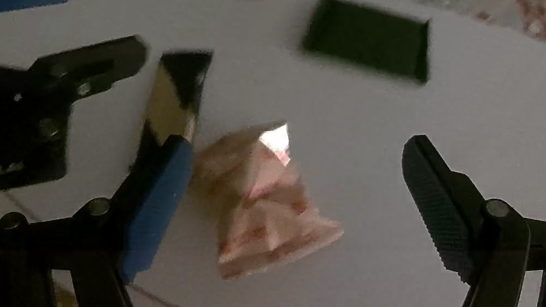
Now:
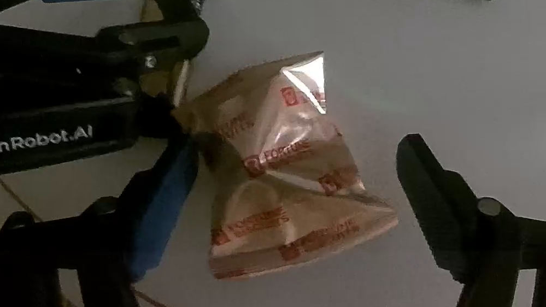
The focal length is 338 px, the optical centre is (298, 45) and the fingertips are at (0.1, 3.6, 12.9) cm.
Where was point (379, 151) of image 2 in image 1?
[327, 190]
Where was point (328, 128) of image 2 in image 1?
[293, 173]
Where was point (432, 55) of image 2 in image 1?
[372, 127]
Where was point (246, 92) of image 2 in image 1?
[238, 150]
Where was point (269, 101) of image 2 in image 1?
[253, 156]
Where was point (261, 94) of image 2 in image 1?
[248, 151]
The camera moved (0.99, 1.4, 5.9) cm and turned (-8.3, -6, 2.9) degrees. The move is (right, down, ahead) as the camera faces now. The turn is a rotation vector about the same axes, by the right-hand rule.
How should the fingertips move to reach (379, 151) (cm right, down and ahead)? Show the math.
Match in image 1: (327, 190)
Lens distortion: too large to triangulate
Depth by eye: about 12.9 cm
Right of the camera: about 3.3 cm
Down from the camera: about 4.3 cm
Offset = (right, down, depth) - fingertips = (3.3, 4.3, 12.9) - (0.1, 3.6, 12.9) = (3.2, 0.7, 0.0) cm
Between the fingers? maybe
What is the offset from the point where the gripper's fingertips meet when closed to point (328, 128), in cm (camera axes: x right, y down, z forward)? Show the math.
Match in image 1: (293, 173)
Lens distortion: small
Corrected for the turn = (293, 173) rotated by (8.3, 6, -2.9) degrees = (333, 119)
Parallax in y = 119 - 128 = -9 px, too small to triangulate
Depth by eye: about 11.9 cm
Right of the camera = (x - centre x) * depth / focal length = (328 - 298) * 11.9 / 338 = 1.1 cm
Down from the camera = (y - centre y) * depth / focal length = (128 - 45) * 11.9 / 338 = 2.9 cm
Offset = (right, down, depth) - fingertips = (1.1, 2.9, 11.9) - (0.1, 3.6, 12.9) = (1.0, -0.7, -1.0) cm
Between the fingers? yes
